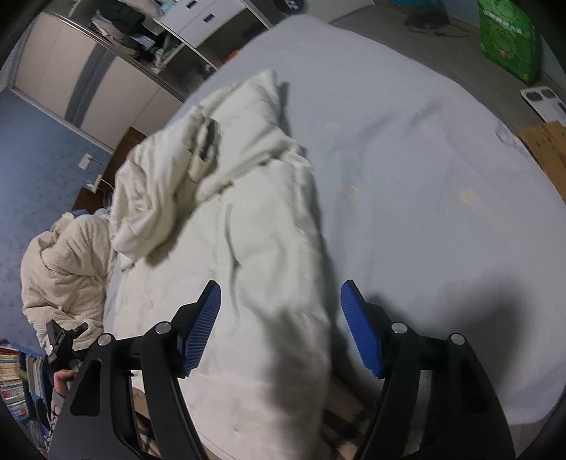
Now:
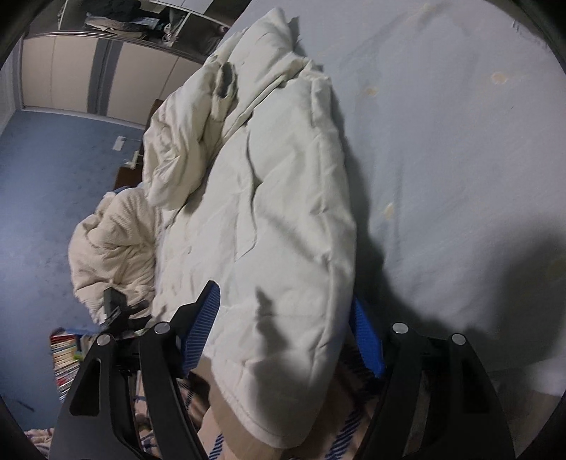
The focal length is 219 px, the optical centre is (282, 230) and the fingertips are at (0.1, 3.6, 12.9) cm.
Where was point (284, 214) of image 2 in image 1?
[268, 309]
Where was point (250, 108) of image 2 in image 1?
[229, 178]
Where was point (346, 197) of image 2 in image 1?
[324, 299]
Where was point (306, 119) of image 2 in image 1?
[289, 215]
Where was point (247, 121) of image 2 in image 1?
[224, 190]
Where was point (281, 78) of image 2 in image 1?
[266, 156]
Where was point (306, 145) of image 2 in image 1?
[289, 245]
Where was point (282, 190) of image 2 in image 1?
[265, 285]
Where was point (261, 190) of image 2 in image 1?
[243, 278]
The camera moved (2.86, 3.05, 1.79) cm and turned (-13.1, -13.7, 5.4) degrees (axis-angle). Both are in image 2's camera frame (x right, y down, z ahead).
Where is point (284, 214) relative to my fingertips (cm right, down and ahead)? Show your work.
In image 1: (268, 309)
Lens distortion: small
Corrected for the turn = (268, 309) rotated by (13.1, 13.7, -5.4) degrees = (325, 255)
Parallax in x = 325 − 284 = 41 px
Pixels from centre = 325 − 282 = 43 px
Depth = (focal length × move right − pixels from centre × move ahead) ÷ parallax = (219 × 2.86 − 43 × 1.79) ÷ 41 = (626.34 − 76.97) ÷ 41 = 549.37 ÷ 41 = 13.4 cm
Right of the camera = (x − centre x) × depth ÷ focal length = (284 − 282) × 13.4 ÷ 219 = 0.1 cm
Down from the camera = (y − centre y) × depth ÷ focal length = (214 − 230) × 13.4 ÷ 219 = -1.0 cm
Offset = (right, down, depth) − fingertips = (0.1, -1.0, 13.4) − (0.1, 3.6, 12.9) = (0.0, -4.6, 0.5) cm
Between the fingers? no
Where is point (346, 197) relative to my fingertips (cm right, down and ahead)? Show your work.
In image 1: (324, 299)
Lens distortion: too large to triangulate
Depth by eye ≈ 12.9 cm
Right of the camera = (x − centre x) × depth ÷ focal length = (346 − 282) × 12.9 ÷ 219 = 3.8 cm
Down from the camera = (y − centre y) × depth ÷ focal length = (197 − 230) × 12.9 ÷ 219 = -1.9 cm
Offset = (right, down, depth) − fingertips = (3.8, -1.9, 12.9) − (0.1, 3.6, 12.9) = (3.7, -5.5, 0.0) cm
Between the fingers? no
